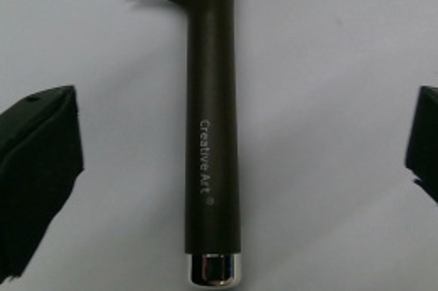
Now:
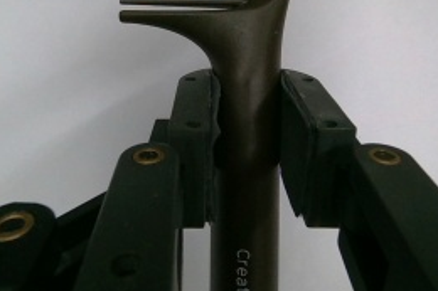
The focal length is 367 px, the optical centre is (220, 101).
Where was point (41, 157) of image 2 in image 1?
[103, 90]
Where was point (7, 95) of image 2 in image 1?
[71, 30]
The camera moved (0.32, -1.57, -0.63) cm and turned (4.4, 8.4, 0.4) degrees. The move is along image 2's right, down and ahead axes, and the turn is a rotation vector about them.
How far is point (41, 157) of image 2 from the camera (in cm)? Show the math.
In image 1: (103, 90)
Lens distortion: small
Without the rotation = (103, 90) rotated by (-4.4, -8.4, -0.4) degrees = (40, 120)
Shift in y = 120 - 157 = -37 px
Pixels from centre = 120 - 101 = 19 px
Depth = (focal length × move down - pixels from centre × move ahead) / shift = (367 × (-1.57) - 19 × (-0.63)) / (-37) = (-576.19 - (-11.97)) / (-37) = -564.22 / (-37) = 15.2 cm
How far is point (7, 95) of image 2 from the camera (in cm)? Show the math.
In image 1: (71, 30)
Lens distortion: small
Without the rotation = (71, 30) rotated by (-4.4, -8.4, -0.4) degrees = (6, 56)
Shift in y = 56 - 95 = -39 px
Pixels from centre = 56 - 101 = -45 px
Depth = (focal length × move down - pixels from centre × move ahead) / shift = (367 × (-1.57) - (-45) × (-0.63)) / (-39) = (-576.19 - 28.35) / (-39) = -604.54 / (-39) = 15.5 cm
